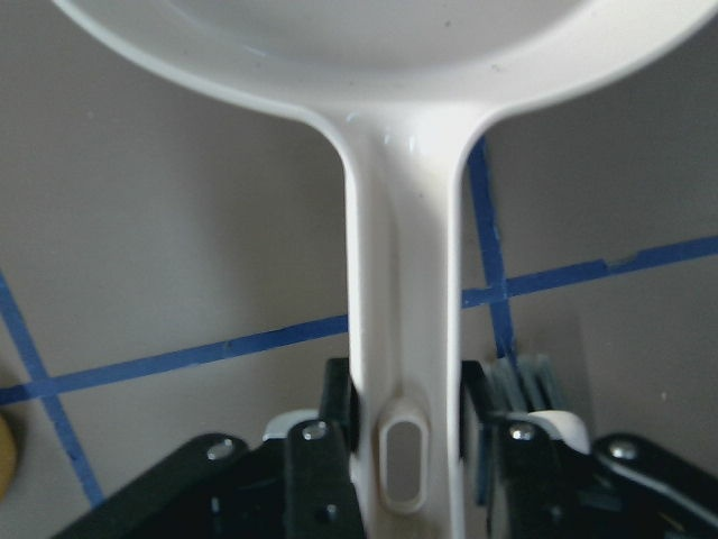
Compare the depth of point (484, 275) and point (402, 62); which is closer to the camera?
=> point (402, 62)
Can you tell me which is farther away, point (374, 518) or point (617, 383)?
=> point (617, 383)
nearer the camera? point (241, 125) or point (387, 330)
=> point (387, 330)
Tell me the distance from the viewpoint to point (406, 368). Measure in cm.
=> 15.0 centimetres
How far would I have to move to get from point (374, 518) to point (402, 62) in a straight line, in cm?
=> 14.5 centimetres
